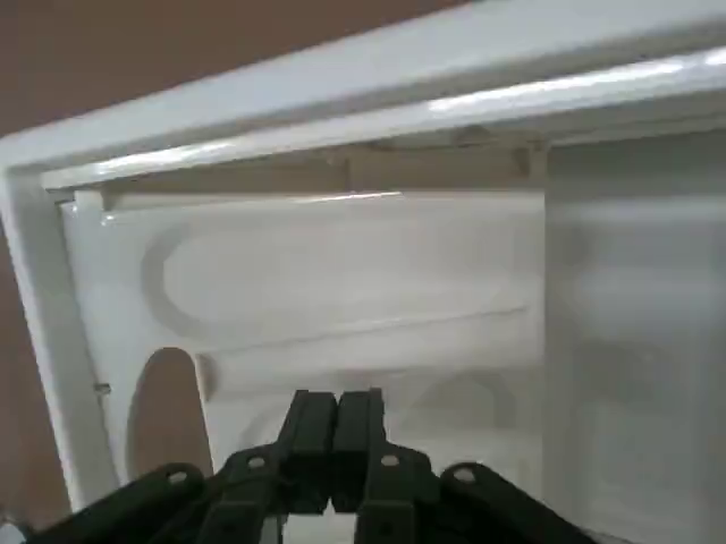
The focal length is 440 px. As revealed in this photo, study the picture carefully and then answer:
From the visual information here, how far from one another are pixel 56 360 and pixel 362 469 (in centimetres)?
12.8

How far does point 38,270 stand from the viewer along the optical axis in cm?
15.7

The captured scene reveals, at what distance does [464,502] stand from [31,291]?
161mm

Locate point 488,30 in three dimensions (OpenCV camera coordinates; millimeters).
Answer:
(23, -47, 83)

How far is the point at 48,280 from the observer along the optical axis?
0.161 m

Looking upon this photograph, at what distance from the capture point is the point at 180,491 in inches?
3.69

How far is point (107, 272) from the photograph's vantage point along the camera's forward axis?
17.6cm

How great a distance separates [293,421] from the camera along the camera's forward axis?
123 mm

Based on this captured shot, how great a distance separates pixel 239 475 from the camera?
100 mm

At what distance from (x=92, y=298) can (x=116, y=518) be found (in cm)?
11.6

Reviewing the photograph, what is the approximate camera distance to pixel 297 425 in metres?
0.121

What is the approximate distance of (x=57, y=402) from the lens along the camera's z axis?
0.165m

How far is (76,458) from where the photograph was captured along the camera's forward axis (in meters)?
0.171

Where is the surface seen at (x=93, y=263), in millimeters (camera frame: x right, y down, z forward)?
(-109, -5, 174)

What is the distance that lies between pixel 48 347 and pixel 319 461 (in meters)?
0.120

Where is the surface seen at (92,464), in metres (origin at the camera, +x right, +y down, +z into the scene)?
(-0.112, 0.076, 0.177)
